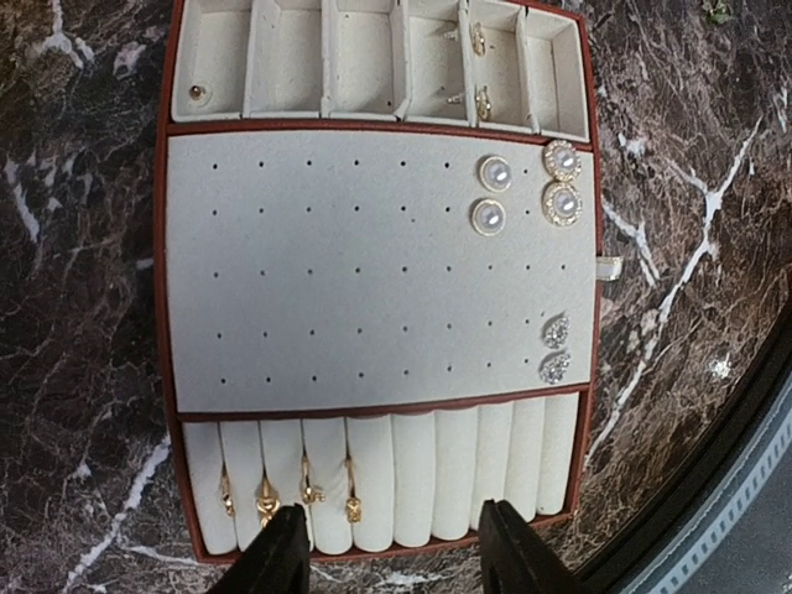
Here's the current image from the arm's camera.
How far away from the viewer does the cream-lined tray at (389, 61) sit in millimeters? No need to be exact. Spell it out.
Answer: One hundred thirty-four millimetres.
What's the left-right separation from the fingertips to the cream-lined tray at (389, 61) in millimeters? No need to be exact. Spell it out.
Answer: Left by two millimetres.
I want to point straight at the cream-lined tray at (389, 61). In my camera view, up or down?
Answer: Up.
